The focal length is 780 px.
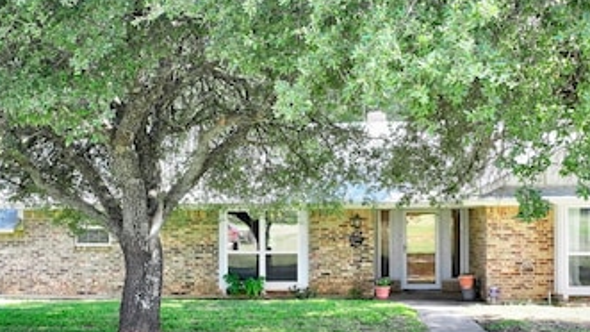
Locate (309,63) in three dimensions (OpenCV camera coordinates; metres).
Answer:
(0.10, -0.75, 5.79)

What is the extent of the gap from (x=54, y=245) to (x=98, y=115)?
514 inches

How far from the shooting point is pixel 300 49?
640 cm

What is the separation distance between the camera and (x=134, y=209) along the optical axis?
36.5 ft

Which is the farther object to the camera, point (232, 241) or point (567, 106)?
point (232, 241)

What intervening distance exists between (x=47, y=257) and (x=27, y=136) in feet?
32.7

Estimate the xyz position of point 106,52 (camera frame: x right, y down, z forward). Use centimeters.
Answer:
(-169, -101, 700)

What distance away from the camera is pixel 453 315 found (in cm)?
1551

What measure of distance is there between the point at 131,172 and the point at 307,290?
29.9 ft

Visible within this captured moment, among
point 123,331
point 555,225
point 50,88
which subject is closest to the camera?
point 50,88

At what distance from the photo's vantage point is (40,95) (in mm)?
7245

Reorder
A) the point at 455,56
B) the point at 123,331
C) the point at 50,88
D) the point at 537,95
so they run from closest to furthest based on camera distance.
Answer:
1. the point at 455,56
2. the point at 537,95
3. the point at 50,88
4. the point at 123,331

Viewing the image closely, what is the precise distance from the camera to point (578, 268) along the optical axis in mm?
17671

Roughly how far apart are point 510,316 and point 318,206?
440 cm

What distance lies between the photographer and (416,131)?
38.5 ft

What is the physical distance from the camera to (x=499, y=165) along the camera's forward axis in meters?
8.01

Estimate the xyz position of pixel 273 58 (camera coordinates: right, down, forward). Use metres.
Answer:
(-0.17, -0.87, 6.38)

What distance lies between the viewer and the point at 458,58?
16.7 feet

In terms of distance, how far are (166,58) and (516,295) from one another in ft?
40.1

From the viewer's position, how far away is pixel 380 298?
18853 millimetres

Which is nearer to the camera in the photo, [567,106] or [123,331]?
[567,106]

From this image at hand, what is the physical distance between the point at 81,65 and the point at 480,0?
3.55m

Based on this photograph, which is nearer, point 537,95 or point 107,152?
point 537,95
